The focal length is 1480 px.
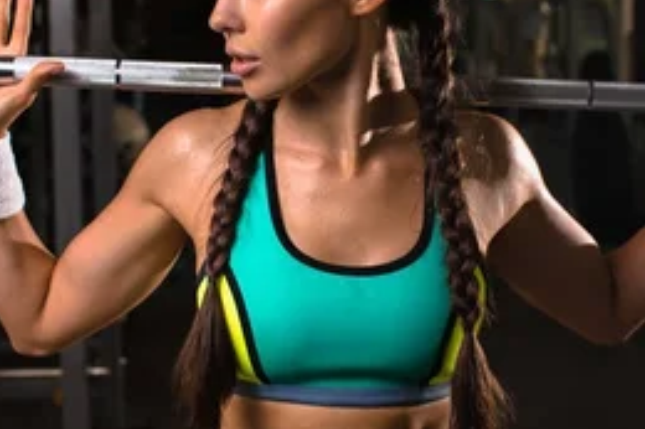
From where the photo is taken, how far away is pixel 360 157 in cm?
110

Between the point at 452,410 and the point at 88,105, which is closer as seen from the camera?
the point at 452,410

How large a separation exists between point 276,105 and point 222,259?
14 centimetres

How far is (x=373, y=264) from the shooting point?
1.06 meters

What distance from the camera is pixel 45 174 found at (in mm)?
4454

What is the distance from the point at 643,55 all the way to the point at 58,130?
4.55m

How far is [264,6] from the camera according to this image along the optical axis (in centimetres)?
103

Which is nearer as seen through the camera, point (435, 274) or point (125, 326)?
point (435, 274)

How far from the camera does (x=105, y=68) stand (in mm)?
1144

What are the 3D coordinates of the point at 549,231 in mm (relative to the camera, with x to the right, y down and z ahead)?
(180, 14, 1172)

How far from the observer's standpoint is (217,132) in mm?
1140

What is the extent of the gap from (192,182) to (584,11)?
6612 mm

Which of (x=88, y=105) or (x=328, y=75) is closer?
(x=328, y=75)

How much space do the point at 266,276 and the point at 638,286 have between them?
32cm

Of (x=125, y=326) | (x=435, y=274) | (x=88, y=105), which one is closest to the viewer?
(x=435, y=274)

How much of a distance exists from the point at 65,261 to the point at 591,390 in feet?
9.99

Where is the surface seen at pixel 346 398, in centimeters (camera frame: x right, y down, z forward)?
(2, 13, 107)

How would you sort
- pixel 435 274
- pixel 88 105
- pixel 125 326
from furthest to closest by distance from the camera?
pixel 125 326 > pixel 88 105 > pixel 435 274

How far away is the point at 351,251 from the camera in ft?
3.49

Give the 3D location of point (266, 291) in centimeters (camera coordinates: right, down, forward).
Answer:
(-4, 5, 105)

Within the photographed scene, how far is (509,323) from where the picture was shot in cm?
492

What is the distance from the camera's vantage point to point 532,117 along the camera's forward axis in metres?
4.55

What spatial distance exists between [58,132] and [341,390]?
1786mm
